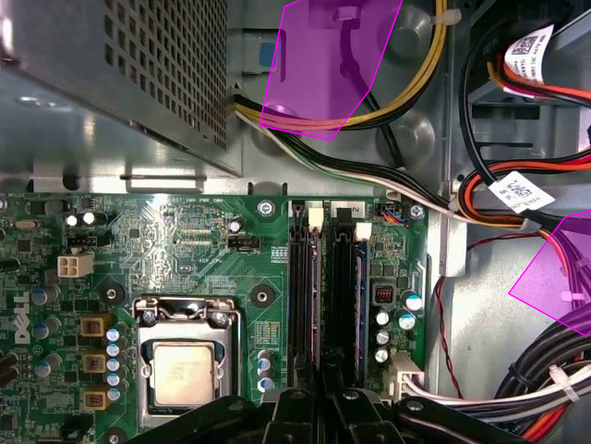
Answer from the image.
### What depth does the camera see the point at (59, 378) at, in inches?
7 in

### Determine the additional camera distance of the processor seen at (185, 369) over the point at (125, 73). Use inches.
5 in

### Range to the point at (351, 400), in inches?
4 in

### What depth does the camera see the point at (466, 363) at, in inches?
8 in

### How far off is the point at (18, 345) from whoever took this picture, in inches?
7 in

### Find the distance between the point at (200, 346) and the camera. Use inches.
7 in

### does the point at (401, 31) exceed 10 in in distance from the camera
no

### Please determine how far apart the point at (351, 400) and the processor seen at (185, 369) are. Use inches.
4 in

